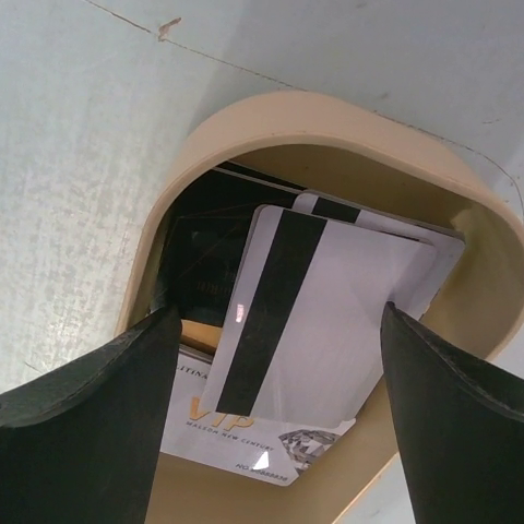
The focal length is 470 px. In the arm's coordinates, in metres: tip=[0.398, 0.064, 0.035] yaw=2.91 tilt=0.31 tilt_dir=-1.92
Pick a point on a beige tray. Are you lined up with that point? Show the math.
Beige tray: at (300, 135)
Where the gripper would land: (278, 315)
Error right in the picture: about 0.003 m
Error up in the picture: about 0.065 m
Picture right, in the arm's axes = (cos(yaw), sin(yaw)) = (cos(2.91), sin(2.91)) = (-0.973, 0.230)
Picture up, in the arm's axes = (-sin(yaw), cos(yaw)) = (-0.230, -0.973)
Move = error right * picture right + error up * picture up = 0.003 * (-0.973, 0.230) + 0.065 * (-0.230, -0.973) = (-0.018, -0.063) m
New position = tip + move = (0.398, 0.064) + (-0.018, -0.063) = (0.380, 0.001) m
Length of the move = sqrt((-0.018)^2 + (-0.063)^2) = 0.066 m
Lined up (within 0.02 m)? 0.066 >= 0.02, so no
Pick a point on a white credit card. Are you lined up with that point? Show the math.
White credit card: at (325, 268)
Where the gripper would land: (278, 315)
Error right in the picture: about 0.013 m
Error up in the picture: about 0.019 m
Picture right, in the arm's axes = (cos(yaw), sin(yaw)) = (cos(2.91), sin(2.91)) = (-0.973, 0.230)
Picture up, in the arm's axes = (-sin(yaw), cos(yaw)) = (-0.230, -0.973)
Move = error right * picture right + error up * picture up = 0.013 * (-0.973, 0.230) + 0.019 * (-0.230, -0.973) = (-0.017, -0.015) m
New position = tip + move = (0.398, 0.064) + (-0.017, -0.015) = (0.381, 0.049) m
Length of the move = sqrt((-0.017)^2 + (-0.015)^2) = 0.023 m
Lined up (within 0.02 m)? 0.023 >= 0.02, so no
